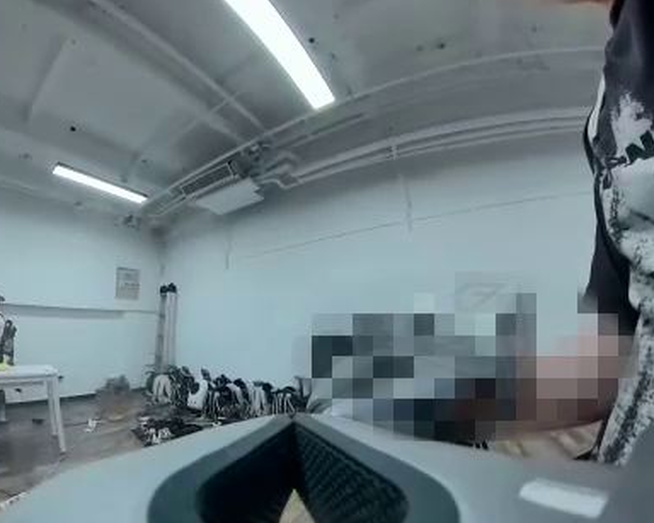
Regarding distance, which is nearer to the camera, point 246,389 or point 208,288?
point 246,389

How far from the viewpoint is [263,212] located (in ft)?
12.120

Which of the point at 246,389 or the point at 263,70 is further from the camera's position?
the point at 246,389

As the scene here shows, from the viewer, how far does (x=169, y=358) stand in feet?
12.458

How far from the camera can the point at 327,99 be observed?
1.942 meters

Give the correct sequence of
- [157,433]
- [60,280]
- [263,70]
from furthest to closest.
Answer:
[60,280], [263,70], [157,433]

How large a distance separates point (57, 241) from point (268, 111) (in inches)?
143.07

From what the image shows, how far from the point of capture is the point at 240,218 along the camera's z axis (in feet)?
12.611

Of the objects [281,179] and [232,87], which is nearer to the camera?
[232,87]

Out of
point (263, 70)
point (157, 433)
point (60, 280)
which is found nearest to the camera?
point (157, 433)

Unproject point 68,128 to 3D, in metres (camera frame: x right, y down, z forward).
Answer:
(-2.941, -1.714, 1.985)

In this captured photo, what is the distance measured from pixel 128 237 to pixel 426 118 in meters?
4.953

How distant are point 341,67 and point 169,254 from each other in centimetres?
427.8

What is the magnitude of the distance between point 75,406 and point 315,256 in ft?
13.273

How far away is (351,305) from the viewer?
2900 mm

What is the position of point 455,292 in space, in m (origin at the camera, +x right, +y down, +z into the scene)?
(1.311, 0.289, 2.511)

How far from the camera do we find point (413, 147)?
253.4cm

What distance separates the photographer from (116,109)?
6.852 ft

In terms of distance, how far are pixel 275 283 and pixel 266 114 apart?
6.945 feet

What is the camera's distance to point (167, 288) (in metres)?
4.130

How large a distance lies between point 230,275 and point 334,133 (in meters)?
2.443

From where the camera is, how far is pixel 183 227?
4413 millimetres

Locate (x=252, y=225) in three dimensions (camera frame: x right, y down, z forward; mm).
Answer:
(-1092, -551, 3713)
